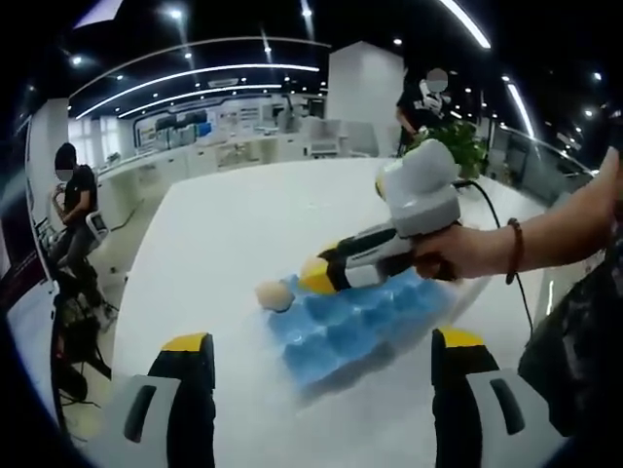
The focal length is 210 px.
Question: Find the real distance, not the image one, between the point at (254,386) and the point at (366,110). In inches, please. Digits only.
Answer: 143.8

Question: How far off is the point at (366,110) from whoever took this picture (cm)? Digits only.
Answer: 291.8

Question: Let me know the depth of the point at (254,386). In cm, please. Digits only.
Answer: 17.6

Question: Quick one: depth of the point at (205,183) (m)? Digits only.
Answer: 0.773

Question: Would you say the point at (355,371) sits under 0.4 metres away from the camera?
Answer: Yes.

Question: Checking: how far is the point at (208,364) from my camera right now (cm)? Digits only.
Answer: 7.6

